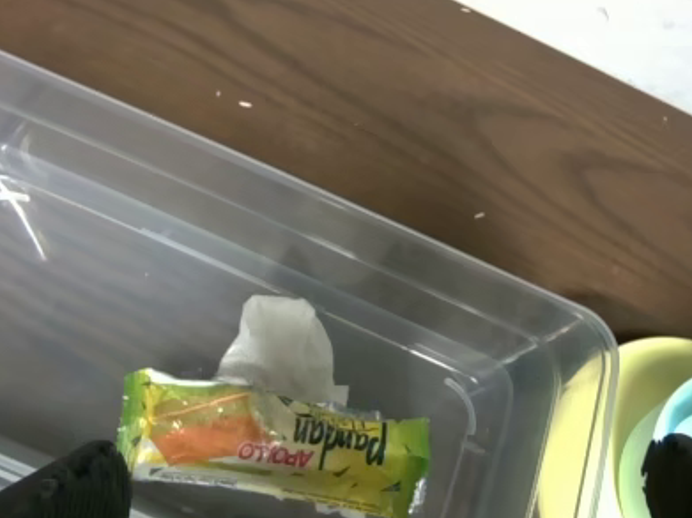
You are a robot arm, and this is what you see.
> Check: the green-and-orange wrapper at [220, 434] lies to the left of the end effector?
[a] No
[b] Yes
b
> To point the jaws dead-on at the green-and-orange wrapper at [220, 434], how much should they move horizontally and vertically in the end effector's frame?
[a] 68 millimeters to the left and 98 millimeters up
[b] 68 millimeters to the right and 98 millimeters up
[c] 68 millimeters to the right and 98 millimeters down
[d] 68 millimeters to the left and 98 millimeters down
d
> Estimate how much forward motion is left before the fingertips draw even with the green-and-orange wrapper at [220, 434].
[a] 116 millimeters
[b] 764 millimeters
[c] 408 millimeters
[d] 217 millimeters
a
